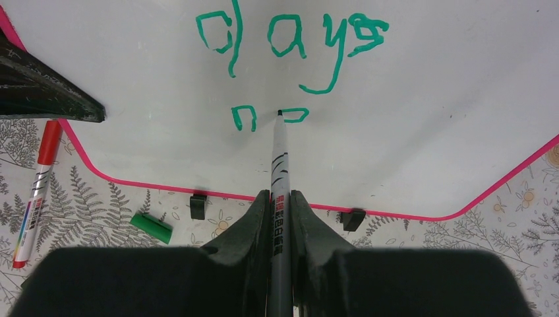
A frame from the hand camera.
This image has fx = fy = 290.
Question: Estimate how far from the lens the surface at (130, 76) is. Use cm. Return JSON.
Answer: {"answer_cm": 17.1}

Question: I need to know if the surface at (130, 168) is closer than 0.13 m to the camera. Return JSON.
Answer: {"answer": false}

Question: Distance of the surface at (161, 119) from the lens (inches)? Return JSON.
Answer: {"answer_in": 7.8}

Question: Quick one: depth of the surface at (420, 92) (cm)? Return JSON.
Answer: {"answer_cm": 17.1}

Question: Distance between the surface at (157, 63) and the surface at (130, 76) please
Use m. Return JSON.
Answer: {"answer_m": 0.022}

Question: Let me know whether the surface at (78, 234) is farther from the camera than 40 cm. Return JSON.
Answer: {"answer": false}

